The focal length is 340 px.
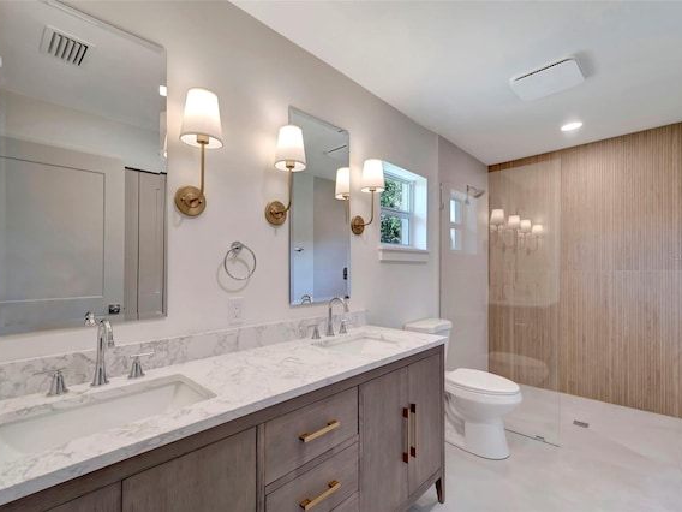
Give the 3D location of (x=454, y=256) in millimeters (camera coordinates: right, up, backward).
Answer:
(1046, -6, -3140)

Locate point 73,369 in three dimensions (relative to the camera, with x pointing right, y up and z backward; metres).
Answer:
(-0.85, -0.36, -1.04)

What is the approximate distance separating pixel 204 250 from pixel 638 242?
3493mm

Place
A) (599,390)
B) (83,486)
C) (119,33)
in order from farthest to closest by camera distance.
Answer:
(599,390), (119,33), (83,486)

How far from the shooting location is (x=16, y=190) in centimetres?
98

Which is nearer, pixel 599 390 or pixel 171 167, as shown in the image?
pixel 171 167

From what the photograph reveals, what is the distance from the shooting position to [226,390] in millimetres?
1003

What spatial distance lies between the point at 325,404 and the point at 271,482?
0.28 m

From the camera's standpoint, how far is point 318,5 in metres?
1.53

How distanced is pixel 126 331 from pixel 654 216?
3.84m

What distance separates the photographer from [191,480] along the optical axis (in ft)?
2.64

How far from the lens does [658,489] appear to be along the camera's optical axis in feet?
6.22

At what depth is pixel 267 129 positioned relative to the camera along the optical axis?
5.40ft

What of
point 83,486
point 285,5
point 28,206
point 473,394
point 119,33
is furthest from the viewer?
point 473,394

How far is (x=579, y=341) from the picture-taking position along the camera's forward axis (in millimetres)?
3225

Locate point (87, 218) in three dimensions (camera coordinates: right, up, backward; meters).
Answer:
(-0.86, 0.13, -1.11)

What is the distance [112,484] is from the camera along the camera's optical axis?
0.69 m

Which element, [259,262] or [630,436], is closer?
[259,262]

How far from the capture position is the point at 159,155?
1.27 meters

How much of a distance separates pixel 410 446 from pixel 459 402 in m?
0.88

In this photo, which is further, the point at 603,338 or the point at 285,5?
the point at 603,338

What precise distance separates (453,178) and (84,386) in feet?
10.1

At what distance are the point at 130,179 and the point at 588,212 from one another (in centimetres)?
368
